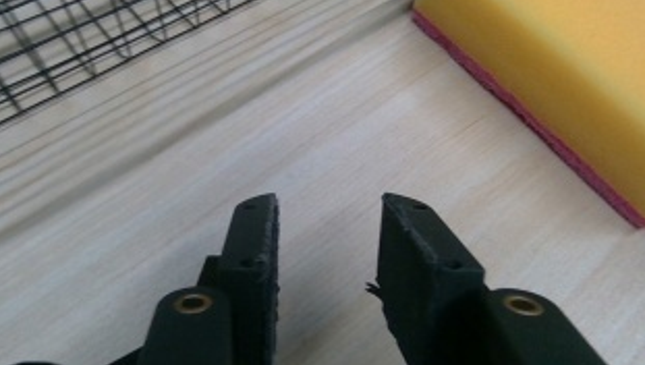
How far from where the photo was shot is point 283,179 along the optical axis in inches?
5.62

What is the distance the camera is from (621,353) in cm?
13.0

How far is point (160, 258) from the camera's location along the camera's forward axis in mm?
127

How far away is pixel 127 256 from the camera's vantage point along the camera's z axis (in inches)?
4.95

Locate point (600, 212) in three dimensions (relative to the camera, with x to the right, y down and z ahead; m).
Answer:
(0.089, 0.010, 0.150)

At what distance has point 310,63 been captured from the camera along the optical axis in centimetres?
16.5

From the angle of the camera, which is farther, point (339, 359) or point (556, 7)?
point (556, 7)

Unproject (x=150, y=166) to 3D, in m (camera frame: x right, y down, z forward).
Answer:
(-0.055, -0.005, 0.139)

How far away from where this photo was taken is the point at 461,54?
0.555 ft

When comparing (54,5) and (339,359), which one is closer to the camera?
(339,359)

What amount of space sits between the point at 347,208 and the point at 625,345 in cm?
8.7

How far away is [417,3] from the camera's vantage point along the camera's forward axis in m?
0.173

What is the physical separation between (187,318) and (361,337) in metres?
0.072

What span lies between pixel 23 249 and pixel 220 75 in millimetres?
84

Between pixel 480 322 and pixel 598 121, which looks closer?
pixel 480 322

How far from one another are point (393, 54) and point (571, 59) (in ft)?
0.191

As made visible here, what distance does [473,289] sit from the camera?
0.074 metres

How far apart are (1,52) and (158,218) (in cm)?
8.7

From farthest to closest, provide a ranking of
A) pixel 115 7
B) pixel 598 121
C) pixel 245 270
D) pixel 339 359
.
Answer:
pixel 115 7
pixel 598 121
pixel 339 359
pixel 245 270

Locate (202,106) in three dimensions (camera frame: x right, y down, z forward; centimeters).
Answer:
(-4.1, -2.6, 15.1)

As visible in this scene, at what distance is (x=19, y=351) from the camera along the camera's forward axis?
111mm

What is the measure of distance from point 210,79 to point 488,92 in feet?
0.326

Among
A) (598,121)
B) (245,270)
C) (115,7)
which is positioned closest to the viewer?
(245,270)
